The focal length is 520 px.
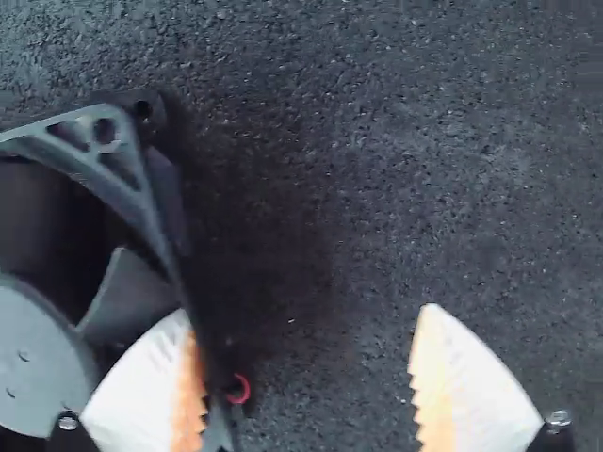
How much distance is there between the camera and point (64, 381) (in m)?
0.094

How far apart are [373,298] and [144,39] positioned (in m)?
0.075

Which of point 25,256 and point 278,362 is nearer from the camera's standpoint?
point 25,256

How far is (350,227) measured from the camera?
0.109m

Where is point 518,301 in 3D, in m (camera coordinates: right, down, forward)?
(0.050, 0.015, 0.114)

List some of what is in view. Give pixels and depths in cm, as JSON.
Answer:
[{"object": "fan", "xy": [67, 282], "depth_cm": 9.4}]

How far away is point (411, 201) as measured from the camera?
10.6cm

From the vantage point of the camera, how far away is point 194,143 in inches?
4.07

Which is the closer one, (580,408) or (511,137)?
(511,137)

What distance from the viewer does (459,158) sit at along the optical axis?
102 mm

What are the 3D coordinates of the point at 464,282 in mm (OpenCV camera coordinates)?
(35, 10, 112)

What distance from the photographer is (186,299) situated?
0.109 meters

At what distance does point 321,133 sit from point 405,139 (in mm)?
17

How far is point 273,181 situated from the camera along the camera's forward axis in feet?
0.347

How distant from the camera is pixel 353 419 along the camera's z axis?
0.129 m

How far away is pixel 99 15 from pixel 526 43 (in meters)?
0.090

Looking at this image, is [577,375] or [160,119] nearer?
[160,119]

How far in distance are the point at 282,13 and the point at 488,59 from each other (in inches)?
1.66
